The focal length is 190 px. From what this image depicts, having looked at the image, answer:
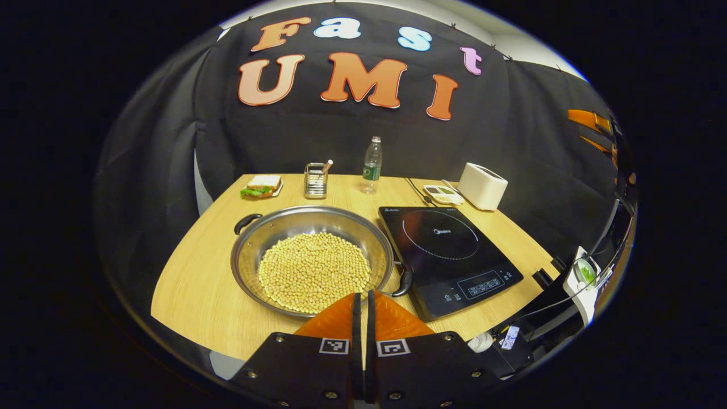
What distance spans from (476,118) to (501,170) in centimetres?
36.2

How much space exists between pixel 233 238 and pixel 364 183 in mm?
463

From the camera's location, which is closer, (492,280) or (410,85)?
(492,280)

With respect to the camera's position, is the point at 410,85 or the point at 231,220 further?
the point at 410,85

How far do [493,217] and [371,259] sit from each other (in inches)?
21.76

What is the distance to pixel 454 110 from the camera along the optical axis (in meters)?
0.715

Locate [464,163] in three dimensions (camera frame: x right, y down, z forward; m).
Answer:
(0.599, -0.296, 0.915)

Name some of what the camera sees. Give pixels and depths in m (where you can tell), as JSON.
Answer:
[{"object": "pot", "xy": [312, 258], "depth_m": 0.319}, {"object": "light wood table", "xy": [193, 295]}, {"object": "cooktop", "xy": [448, 253], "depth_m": 0.330}]

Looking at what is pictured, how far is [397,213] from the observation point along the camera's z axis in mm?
445

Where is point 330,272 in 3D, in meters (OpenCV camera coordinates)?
(-0.057, 0.131, 0.300)

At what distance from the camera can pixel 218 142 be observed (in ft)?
2.051

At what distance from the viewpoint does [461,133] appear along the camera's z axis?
79.8cm

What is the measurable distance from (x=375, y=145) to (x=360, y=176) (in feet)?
0.798

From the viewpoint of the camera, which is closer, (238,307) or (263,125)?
(238,307)

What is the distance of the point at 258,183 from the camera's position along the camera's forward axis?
0.513 metres

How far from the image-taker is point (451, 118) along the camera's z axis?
744 mm

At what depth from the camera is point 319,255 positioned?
0.332m

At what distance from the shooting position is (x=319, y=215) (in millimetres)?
378
